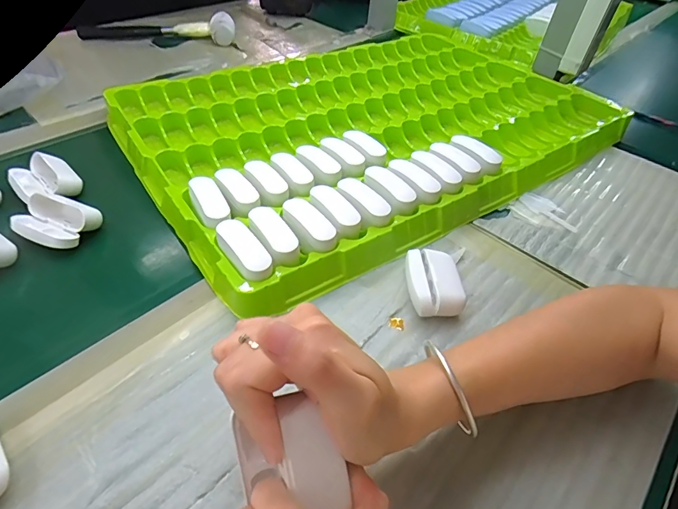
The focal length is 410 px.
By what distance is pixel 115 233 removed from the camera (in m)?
0.394

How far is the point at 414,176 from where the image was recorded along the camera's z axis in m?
0.406

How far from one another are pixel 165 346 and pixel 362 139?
11.53 inches

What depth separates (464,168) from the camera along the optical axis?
42.6 centimetres

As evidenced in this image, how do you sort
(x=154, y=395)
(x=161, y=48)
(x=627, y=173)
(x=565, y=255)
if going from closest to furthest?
(x=154, y=395) < (x=565, y=255) < (x=627, y=173) < (x=161, y=48)

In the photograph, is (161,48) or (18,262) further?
(161,48)

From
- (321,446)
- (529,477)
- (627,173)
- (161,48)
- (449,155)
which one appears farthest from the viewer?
(161,48)

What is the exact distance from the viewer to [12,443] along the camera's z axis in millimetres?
248

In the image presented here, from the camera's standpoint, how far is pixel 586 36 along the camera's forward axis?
32.54 inches

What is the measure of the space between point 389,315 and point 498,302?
0.318 feet

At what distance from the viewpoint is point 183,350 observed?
0.297 metres

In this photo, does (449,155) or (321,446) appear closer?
(321,446)

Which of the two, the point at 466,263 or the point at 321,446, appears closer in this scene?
the point at 321,446

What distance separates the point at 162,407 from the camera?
0.268 m

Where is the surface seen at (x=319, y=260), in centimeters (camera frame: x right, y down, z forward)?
(-1.6, 0.5, 33.7)

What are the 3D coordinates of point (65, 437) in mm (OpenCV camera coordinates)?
(-167, 112, 252)

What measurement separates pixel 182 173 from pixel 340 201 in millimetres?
196

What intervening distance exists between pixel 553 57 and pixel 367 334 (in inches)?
22.79

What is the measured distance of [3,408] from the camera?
10.04 inches

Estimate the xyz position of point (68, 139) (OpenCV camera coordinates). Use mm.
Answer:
(-318, -136, 484)

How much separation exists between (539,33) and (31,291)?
1037 mm

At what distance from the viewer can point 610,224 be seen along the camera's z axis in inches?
16.96

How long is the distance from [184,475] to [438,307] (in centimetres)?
20.8
